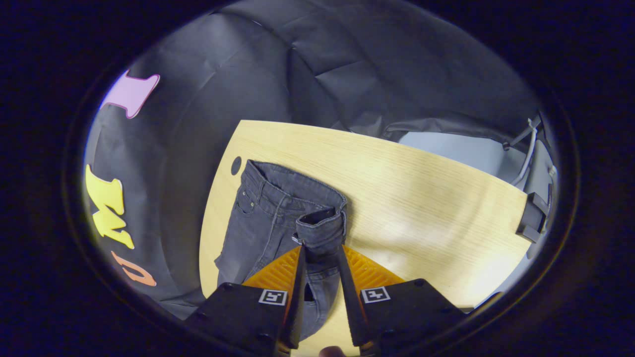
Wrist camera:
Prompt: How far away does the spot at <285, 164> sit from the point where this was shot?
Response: 11.2 in.

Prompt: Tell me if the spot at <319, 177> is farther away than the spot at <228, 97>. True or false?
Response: False.

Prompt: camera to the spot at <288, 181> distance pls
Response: 9.8 in.

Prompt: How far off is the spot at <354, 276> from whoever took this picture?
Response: 3.5 in.

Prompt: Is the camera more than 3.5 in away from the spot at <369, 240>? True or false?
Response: True.

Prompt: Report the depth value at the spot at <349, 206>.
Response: 8.1 in.

